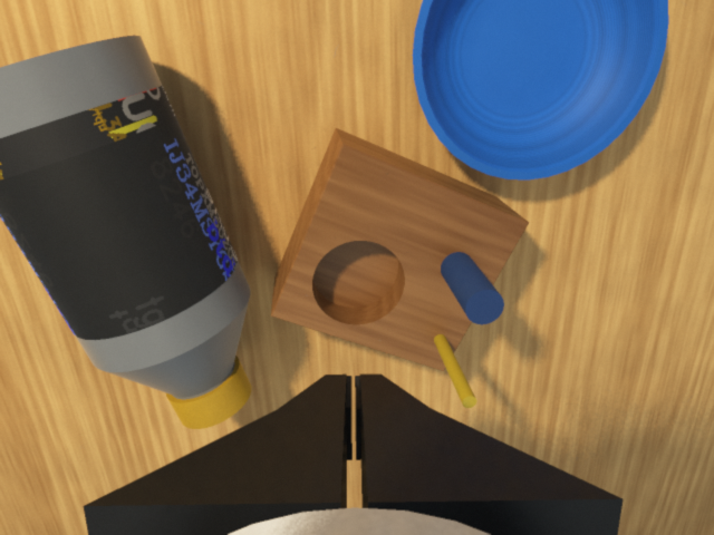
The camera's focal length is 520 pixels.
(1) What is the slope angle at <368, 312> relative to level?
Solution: Approx. 90°.
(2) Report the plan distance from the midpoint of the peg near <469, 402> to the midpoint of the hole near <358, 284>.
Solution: Approx. 4.1 cm.
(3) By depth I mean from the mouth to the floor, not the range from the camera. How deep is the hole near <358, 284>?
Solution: Approx. 1.4 cm.
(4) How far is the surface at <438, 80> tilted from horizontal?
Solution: Approx. 44°.
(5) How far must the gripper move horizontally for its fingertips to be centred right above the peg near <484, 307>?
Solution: Approx. 4.5 cm.
